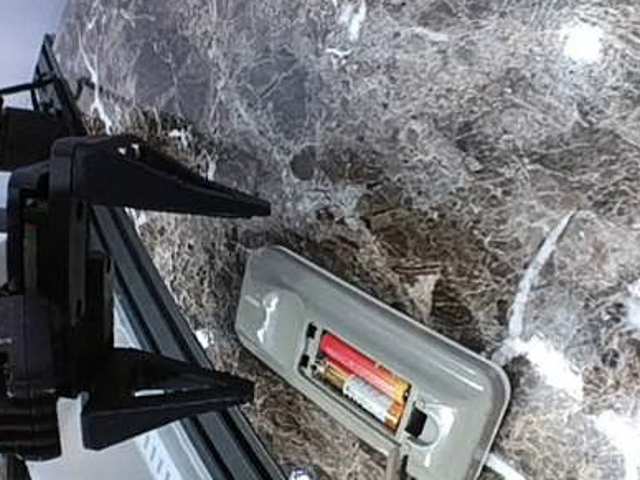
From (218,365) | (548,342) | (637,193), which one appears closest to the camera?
(637,193)

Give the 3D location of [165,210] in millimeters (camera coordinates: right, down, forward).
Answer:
(-58, -11, 208)

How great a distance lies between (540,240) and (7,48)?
2.295 ft

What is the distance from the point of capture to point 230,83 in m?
0.297

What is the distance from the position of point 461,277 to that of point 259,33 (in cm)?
17.1

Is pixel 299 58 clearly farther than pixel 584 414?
Yes

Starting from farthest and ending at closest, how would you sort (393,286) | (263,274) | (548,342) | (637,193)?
1. (263,274)
2. (393,286)
3. (548,342)
4. (637,193)

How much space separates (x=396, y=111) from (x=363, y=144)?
20mm

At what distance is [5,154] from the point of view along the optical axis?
0.464 meters

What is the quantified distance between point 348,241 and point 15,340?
0.437 feet

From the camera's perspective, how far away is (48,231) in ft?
0.640

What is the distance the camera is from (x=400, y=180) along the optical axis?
0.210m

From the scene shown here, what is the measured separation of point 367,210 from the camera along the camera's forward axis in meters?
0.221

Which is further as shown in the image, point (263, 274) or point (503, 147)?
point (263, 274)

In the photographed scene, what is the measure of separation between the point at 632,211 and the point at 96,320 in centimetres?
22.6

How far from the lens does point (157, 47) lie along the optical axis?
14.59 inches

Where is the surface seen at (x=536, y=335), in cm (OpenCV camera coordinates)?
(6.8, 3.1, 16.7)

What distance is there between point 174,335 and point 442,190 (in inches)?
8.27

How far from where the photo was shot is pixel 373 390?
193mm

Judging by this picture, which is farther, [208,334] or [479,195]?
[208,334]

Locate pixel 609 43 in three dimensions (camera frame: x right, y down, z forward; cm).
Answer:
(8.7, -6.0, 14.8)

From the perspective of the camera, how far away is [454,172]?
191mm

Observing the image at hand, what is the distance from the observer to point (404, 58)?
0.682 feet
